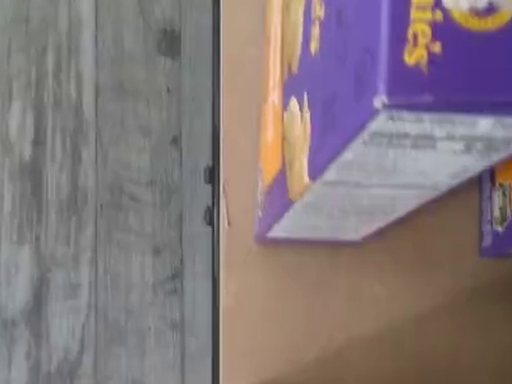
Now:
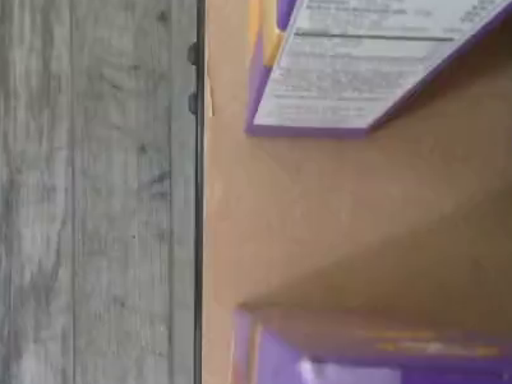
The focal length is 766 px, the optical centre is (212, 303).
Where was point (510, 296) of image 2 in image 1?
[480, 379]
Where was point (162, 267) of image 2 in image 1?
[175, 354]
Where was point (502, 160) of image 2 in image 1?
[469, 264]
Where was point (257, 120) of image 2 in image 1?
[270, 234]
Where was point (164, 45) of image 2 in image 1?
[176, 163]
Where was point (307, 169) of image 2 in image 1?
[307, 271]
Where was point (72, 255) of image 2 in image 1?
[94, 344]
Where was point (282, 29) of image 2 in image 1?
[313, 179]
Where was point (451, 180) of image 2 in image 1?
[428, 281]
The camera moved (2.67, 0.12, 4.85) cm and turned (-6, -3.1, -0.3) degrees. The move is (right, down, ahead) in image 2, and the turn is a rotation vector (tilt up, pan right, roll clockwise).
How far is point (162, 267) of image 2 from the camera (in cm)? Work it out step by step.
Match in image 1: (175, 354)
Lens distortion: small
Without the rotation = (175, 354) rotated by (6, 3.1, 0.3) degrees = (216, 274)
Shift in x = 216 - 162 = 54 px
Pixels from centre = 216 - 212 = 4 px
Depth = (focal length × move right - pixels from centre × move ahead) / shift = (766 × 2.67 - 4 × 4.85) / 54 = (2045.22 - 19.4) / 54 = 2025.82 / 54 = 37.5 cm
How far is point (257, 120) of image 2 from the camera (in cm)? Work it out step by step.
Match in image 1: (270, 234)
Lens distortion: small
Without the rotation = (270, 234) rotated by (6, 3.1, 0.3) degrees = (314, 152)
Shift in x = 314 - 257 = 57 px
Pixels from centre = 314 - 212 = 102 px
Depth = (focal length × move right - pixels from centre × move ahead) / shift = (766 × 2.67 - 102 × 4.85) / 57 = (2045.22 - 494.7) / 57 = 1550.52 / 57 = 27.2 cm
